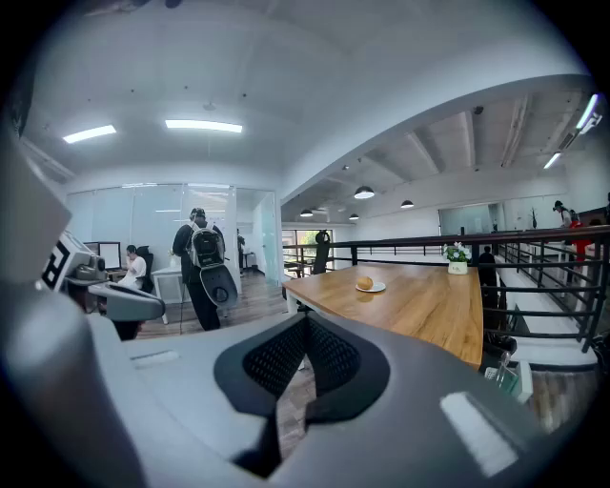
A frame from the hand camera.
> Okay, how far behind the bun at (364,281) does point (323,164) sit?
Roughly 1.39 m
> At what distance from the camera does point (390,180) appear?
Roughly 4.52 m
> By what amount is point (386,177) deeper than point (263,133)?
Roughly 1.83 m
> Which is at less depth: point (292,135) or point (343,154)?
Point (343,154)
